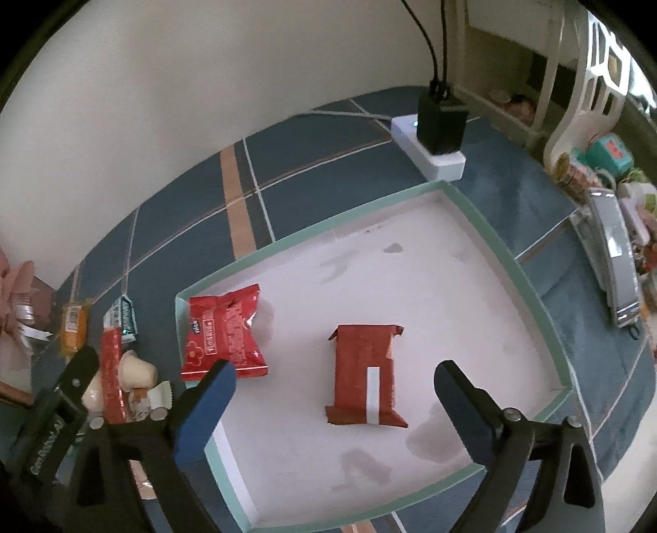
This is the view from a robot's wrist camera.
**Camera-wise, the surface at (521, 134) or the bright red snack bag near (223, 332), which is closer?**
The bright red snack bag near (223, 332) is closer to the camera.

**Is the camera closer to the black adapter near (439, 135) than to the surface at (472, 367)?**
no

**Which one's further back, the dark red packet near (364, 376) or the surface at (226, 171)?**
The surface at (226, 171), it's more distant.

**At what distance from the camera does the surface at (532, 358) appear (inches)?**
Somewhere near 6.4 inches.

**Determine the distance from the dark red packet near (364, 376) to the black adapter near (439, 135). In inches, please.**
9.4 inches

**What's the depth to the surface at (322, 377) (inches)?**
Depth: 7.6 inches.

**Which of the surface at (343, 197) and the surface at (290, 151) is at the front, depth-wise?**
The nearer one is the surface at (343, 197).

